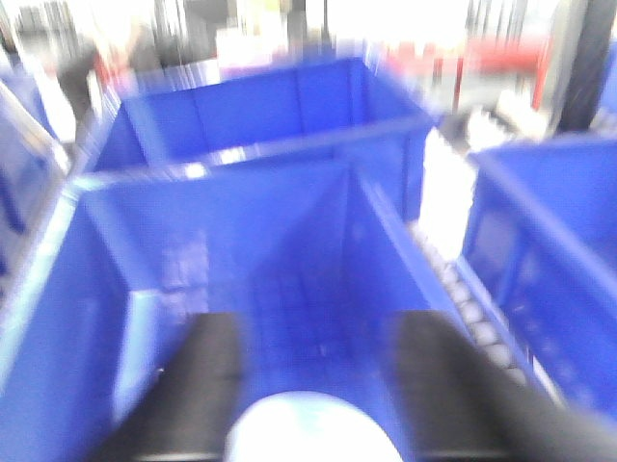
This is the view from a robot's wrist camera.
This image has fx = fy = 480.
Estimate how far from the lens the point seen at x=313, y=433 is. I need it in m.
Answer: 0.456
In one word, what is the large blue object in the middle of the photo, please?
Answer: Bin
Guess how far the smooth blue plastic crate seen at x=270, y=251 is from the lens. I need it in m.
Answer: 0.622
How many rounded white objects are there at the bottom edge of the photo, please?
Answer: One
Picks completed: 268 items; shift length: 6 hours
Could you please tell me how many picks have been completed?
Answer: 268 items
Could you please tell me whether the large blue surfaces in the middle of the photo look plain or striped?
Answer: Plain
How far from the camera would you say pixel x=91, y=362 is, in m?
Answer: 0.519
